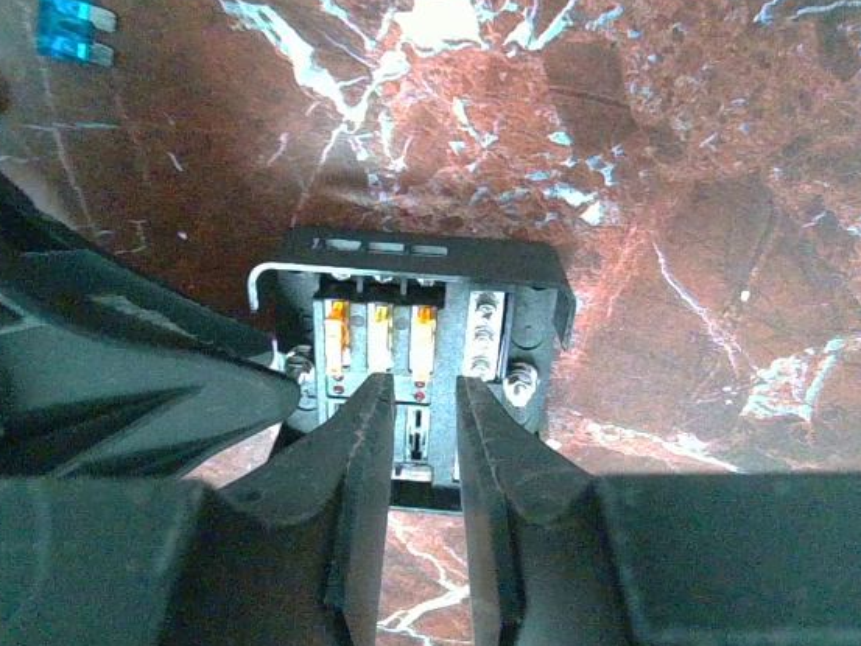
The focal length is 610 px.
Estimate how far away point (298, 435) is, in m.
0.207
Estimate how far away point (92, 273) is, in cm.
15.4
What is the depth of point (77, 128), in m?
0.179
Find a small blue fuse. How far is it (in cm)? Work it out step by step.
Location: (70, 17)
Endpoints: (38, 19), (112, 29)
Size in pixels = sqrt((112 - 38)^2 + (29 - 19)^2) = 75 px
Actual size ≈ 1.9 cm
Distance = focal length * actual size / size in pixels = 610 * 1.9 / 75 = 15.5 cm
